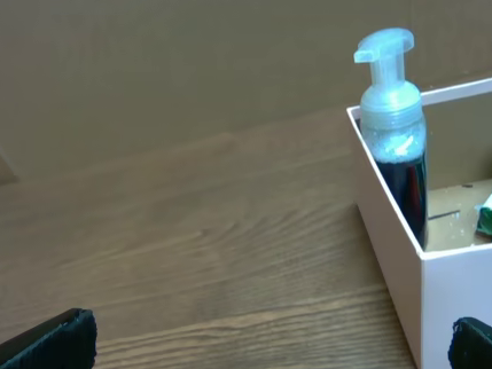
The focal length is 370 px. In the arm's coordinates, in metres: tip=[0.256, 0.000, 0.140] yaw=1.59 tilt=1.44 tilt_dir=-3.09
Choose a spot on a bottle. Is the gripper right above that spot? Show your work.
Bottle: pixel (391, 111)
Spot straight below the gripper: below the picture
Error right in the picture ~ 0.077 m
Error up in the picture ~ 0.183 m
Picture right, in the arm's axes = (cos(yaw), sin(yaw)) = (cos(1.59), sin(1.59)) = (-0.019, 1.000)
Picture up, in the arm's axes = (-sin(yaw), cos(yaw)) = (-1.000, -0.019)
Move = error right * picture right + error up * picture up = 0.077 * (-0.019, 1.000) + 0.183 * (-1.000, -0.019) = (-0.184, 0.074) m
Target = tip + move = (0.256, 0.000) + (-0.184, 0.074) = (0.072, 0.074) m
Distance to move = sqrt((-0.184)**2 + 0.074**2) = 0.198 m
Lined up (within 0.02 m)? 0.198 >= 0.02, so no
